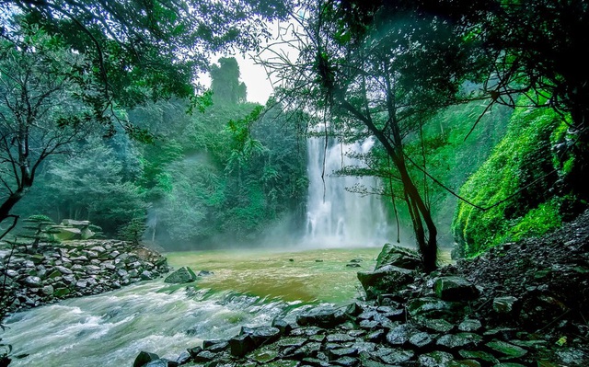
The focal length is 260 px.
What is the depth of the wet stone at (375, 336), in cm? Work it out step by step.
Edges: (367, 340), (385, 332)
True size ≈ 19.6 cm
Apparent size = sqrt((385 - 367)^2 + (340 - 332)^2) = 20 px
Depth = focal length * true size / apparent size = 260 * 19.6 / 20 = 254.8 cm
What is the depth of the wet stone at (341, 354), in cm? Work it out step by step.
Edges: (327, 355), (358, 352)
True size ≈ 28.3 cm
Apparent size = sqrt((358 - 327)^2 + (355 - 352)^2) = 31 px
Depth = focal length * true size / apparent size = 260 * 28.3 / 31 = 237.4 cm
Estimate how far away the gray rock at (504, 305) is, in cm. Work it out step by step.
Edges: (492, 300), (517, 300)
True size ≈ 24.7 cm
Apparent size = 517 - 492 = 25 px
Depth = focal length * true size / apparent size = 260 * 24.7 / 25 = 256.9 cm
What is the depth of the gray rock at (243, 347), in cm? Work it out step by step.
Edges: (229, 345), (255, 345)
True size ≈ 26.8 cm
Apparent size = 255 - 229 = 26 px
Depth = focal length * true size / apparent size = 260 * 26.8 / 26 = 268.0 cm
